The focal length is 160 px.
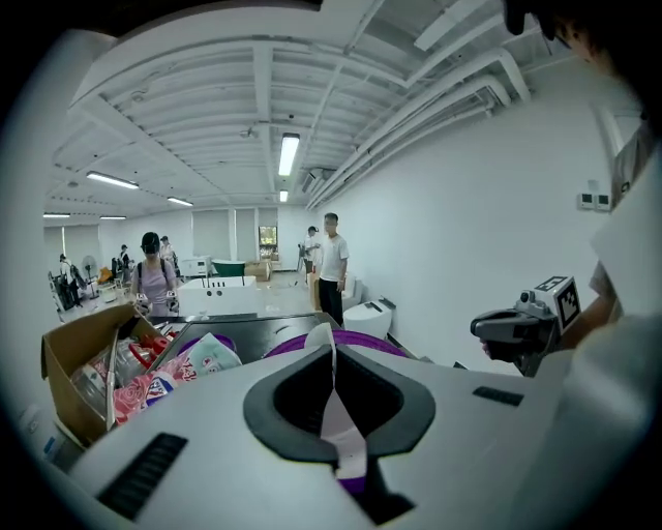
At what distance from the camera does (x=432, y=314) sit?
1430 mm

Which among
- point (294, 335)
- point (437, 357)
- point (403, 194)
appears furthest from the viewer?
point (403, 194)

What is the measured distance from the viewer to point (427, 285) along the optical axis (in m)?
1.498

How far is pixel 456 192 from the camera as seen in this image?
1082mm

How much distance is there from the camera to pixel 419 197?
149.8 centimetres

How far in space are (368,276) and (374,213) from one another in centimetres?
104.0

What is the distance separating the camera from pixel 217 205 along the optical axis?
152.82 inches

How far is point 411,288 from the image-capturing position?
5.659 ft

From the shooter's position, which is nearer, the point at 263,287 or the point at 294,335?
the point at 294,335

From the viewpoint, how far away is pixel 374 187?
2241 mm

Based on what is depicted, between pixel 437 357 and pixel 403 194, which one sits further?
pixel 403 194

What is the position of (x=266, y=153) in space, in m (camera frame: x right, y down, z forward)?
(-0.916, -1.658, 1.878)

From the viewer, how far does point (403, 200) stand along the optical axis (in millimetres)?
1726

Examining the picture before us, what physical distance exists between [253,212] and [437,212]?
15.420 feet

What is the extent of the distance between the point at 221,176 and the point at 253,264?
258.9cm

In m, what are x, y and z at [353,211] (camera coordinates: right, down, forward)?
(0.468, -1.123, 2.988)

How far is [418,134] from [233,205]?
4.788 metres
